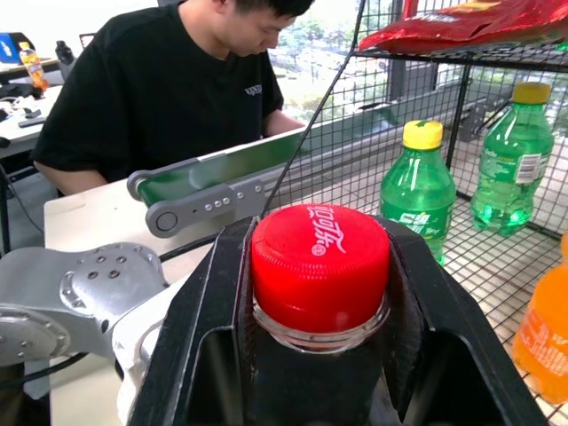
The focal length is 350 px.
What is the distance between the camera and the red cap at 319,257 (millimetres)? 69 millimetres.
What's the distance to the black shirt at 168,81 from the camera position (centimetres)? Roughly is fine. 73 centimetres.
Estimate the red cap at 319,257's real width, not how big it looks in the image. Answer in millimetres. 28 millimetres.
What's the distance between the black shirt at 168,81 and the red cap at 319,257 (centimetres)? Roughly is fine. 75 centimetres.
